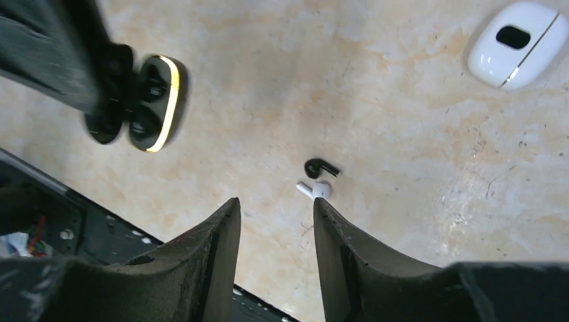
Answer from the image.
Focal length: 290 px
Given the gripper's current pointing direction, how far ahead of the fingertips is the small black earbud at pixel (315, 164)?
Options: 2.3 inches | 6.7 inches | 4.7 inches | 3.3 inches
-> 3.3 inches
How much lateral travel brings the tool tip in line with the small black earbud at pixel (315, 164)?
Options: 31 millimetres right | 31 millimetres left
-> 31 millimetres right
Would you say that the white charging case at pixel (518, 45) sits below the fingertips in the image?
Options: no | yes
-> no
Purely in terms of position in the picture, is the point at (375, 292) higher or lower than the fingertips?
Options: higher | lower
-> lower
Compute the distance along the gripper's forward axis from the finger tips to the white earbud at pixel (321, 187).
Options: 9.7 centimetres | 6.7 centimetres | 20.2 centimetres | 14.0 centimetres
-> 6.7 centimetres
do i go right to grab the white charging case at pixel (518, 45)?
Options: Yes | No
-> Yes
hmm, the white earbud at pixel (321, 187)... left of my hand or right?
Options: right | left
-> right
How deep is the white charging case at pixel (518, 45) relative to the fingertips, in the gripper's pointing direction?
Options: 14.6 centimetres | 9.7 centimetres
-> 9.7 centimetres
